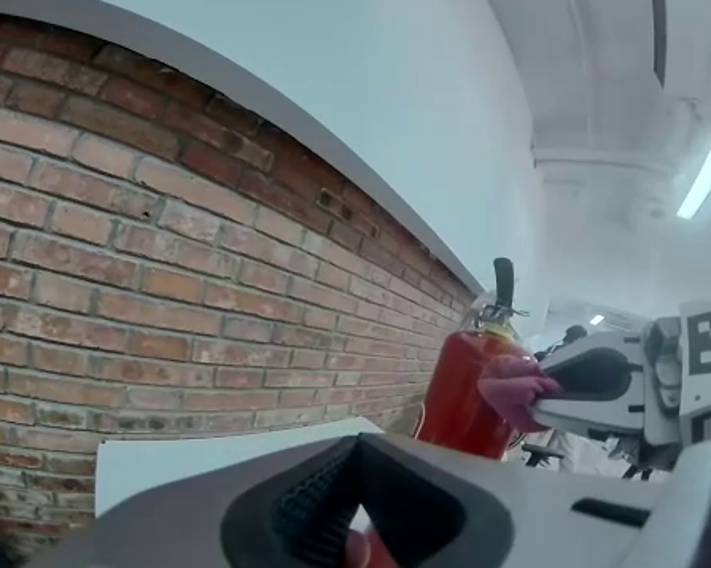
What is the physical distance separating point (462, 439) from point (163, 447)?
1.860 ft

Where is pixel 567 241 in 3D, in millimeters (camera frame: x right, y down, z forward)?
(2841, -665, 2644)

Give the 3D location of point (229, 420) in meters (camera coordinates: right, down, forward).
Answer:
(-0.306, 0.323, 0.481)

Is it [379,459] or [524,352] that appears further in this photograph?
[524,352]

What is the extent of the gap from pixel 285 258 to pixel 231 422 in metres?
0.42

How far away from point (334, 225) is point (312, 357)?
365 mm

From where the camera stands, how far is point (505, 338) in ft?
0.86

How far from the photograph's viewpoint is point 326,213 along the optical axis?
1.992ft

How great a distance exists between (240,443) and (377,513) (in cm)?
57.2

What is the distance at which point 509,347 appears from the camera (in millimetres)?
246

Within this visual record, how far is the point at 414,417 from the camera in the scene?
1.19 metres

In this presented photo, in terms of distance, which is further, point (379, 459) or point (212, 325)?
point (212, 325)

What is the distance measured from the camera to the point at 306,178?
55.1cm

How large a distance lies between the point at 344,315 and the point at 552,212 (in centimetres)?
342.9

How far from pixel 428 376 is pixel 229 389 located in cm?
103.0

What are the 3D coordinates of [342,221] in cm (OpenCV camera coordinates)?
(-3.4, -16.9, 64.7)

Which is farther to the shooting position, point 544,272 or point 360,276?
point 544,272

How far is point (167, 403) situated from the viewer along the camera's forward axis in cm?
38.1

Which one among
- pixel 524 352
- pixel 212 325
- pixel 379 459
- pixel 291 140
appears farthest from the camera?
pixel 291 140

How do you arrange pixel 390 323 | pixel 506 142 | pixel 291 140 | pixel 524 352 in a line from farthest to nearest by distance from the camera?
pixel 506 142 > pixel 390 323 > pixel 291 140 > pixel 524 352

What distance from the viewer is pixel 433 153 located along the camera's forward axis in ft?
2.10

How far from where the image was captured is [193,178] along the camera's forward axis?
38.6 centimetres

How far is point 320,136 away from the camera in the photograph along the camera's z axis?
1.414 ft
